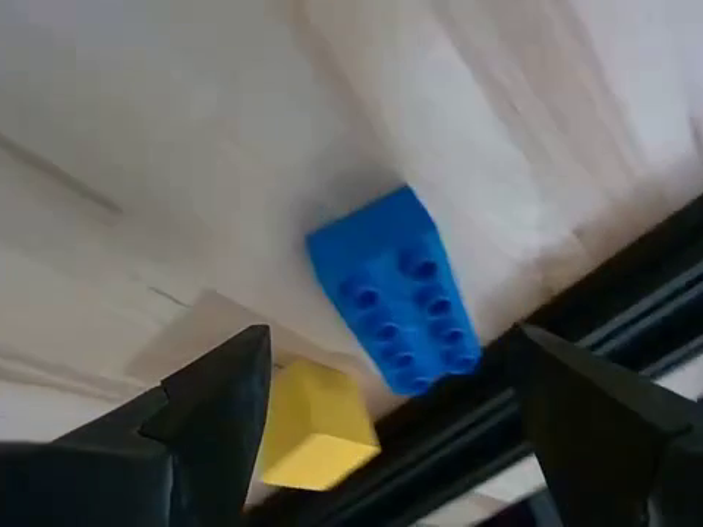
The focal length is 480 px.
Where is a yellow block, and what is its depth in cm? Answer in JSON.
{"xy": [315, 429], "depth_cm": 14.6}
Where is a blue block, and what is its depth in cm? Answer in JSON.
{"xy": [400, 299], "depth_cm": 12.5}
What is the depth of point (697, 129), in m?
0.137
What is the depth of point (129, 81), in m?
0.091
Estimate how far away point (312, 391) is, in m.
0.157
